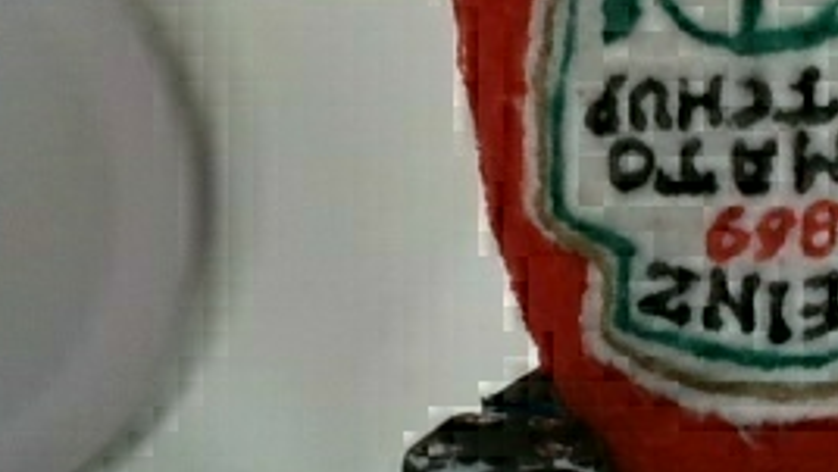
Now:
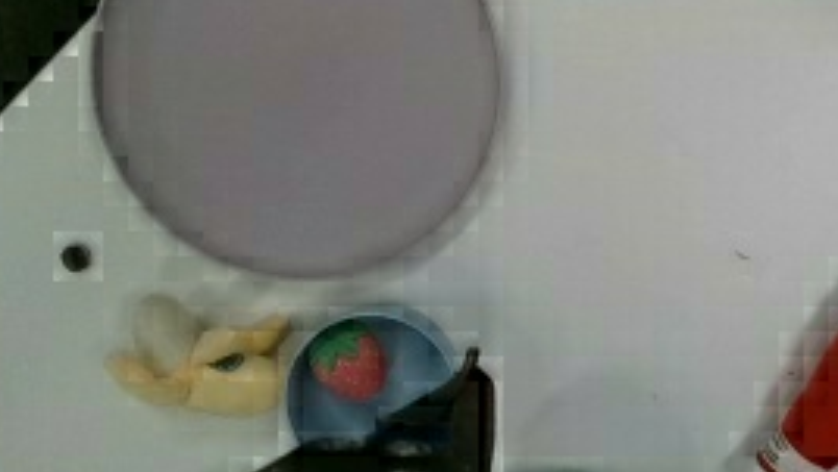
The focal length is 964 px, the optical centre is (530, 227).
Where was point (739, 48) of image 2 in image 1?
out of view
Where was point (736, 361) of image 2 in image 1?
out of view
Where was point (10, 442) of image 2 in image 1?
out of view
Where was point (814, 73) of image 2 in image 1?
out of view
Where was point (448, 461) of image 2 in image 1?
on the gripper
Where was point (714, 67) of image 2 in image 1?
out of view
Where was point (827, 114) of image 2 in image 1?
out of view
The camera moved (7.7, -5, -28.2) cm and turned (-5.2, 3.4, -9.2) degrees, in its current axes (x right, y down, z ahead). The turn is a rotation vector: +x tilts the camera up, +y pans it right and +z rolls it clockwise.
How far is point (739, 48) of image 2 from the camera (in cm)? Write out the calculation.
In image 1: out of view, so can't triangulate
Estimated depth ~ 61.3 cm
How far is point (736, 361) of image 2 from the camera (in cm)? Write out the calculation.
In image 1: out of view, so can't triangulate
Estimated depth ~ 60.0 cm
